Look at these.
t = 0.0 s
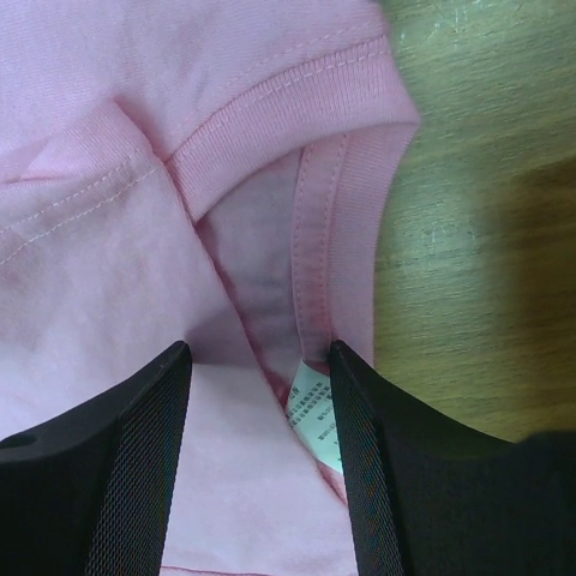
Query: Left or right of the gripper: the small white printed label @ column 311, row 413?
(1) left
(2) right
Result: 2
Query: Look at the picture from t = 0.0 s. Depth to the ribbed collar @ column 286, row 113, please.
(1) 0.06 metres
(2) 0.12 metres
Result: 2
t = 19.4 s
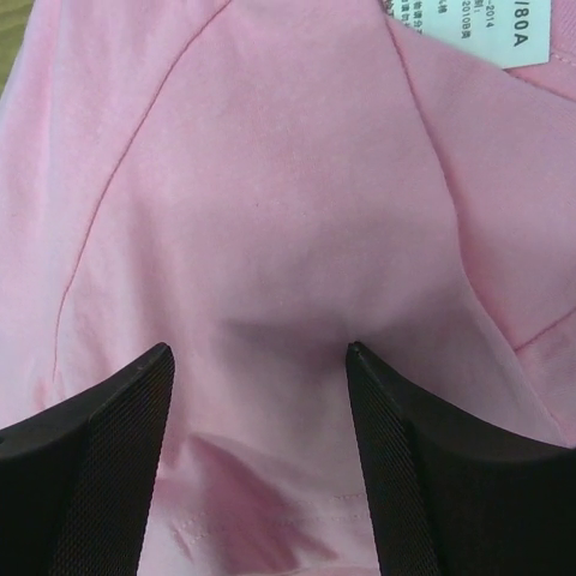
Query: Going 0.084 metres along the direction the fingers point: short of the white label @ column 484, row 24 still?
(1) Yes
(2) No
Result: 2
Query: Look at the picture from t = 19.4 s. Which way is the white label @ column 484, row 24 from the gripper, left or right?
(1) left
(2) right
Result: 2
